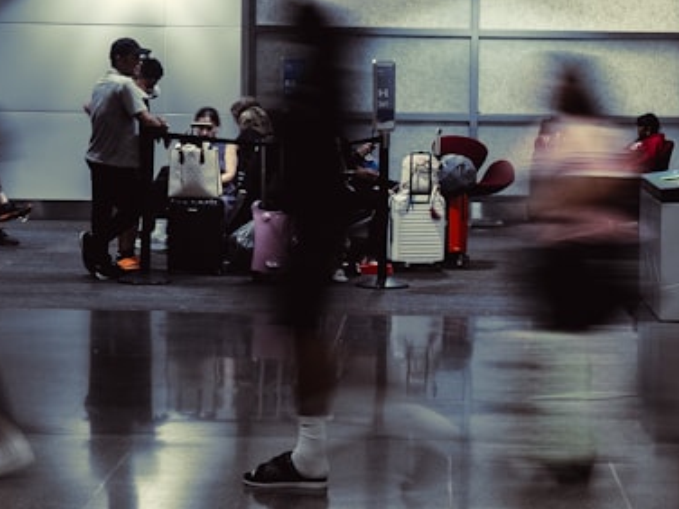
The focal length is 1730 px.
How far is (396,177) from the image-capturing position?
654 inches

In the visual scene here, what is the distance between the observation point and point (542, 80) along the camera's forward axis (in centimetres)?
1688

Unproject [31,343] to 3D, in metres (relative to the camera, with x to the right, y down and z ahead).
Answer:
(-1.53, 0.44, 8.83)

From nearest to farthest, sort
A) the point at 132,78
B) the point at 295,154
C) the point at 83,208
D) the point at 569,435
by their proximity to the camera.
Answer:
the point at 295,154
the point at 569,435
the point at 132,78
the point at 83,208

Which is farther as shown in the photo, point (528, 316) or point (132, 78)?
point (132, 78)

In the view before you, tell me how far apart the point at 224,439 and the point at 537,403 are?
4.76 feet

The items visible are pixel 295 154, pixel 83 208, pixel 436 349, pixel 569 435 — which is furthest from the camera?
pixel 83 208

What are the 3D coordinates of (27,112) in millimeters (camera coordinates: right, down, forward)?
(-2939, -1349, 16708)

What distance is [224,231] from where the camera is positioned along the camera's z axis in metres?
12.2

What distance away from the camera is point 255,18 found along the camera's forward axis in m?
16.8

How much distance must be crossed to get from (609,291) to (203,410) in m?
1.75

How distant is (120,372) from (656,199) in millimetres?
3530

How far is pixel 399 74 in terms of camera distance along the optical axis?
17.2 meters

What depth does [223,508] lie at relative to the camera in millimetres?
5437

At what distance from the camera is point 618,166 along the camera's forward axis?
7135 mm

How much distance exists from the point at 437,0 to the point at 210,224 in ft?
19.3

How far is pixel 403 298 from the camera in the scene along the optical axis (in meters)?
10.8

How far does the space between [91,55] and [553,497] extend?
11.8 metres

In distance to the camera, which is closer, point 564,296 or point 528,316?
point 564,296

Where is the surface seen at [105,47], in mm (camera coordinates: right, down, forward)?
(-2207, -1964, 16624)

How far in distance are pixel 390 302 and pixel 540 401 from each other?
11.2ft

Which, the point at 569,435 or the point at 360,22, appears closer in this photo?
the point at 569,435

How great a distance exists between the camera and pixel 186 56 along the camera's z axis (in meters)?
16.5
